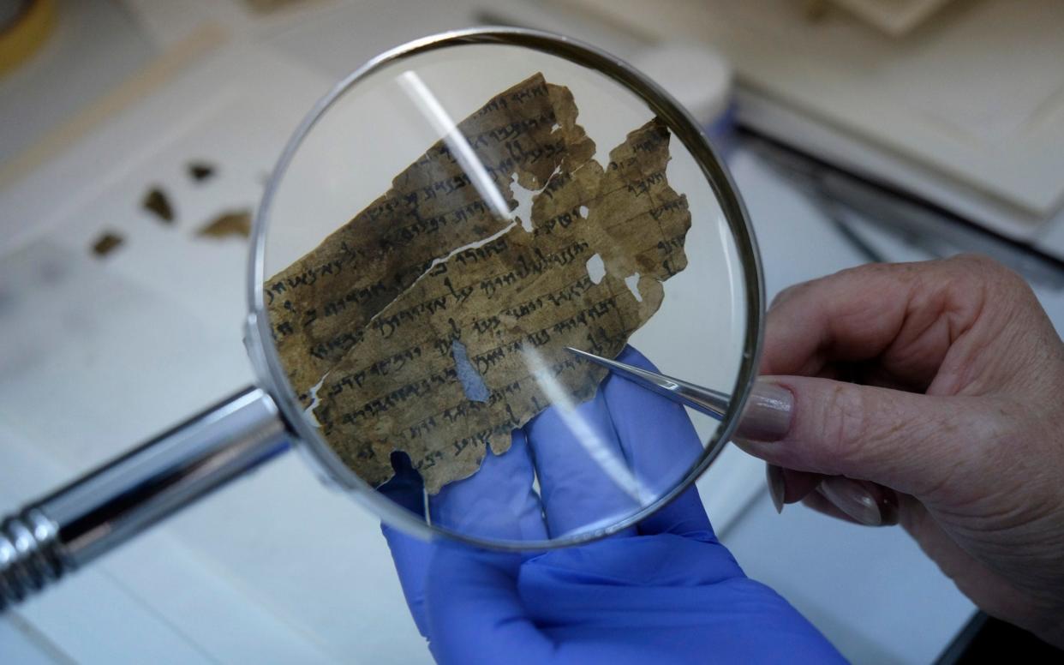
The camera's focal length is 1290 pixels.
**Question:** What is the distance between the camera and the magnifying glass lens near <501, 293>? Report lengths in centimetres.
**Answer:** Somewhere near 24.5 centimetres.

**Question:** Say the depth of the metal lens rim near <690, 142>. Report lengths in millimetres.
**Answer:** Looks like 253 millimetres.

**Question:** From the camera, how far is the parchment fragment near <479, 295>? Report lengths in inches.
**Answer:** I'd say 9.6 inches.

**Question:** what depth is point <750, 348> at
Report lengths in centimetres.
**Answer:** Approximately 24.5 centimetres.

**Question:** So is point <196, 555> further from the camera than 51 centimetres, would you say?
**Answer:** No

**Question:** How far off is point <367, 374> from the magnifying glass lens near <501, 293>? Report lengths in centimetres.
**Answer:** My estimate is 3.0 centimetres.

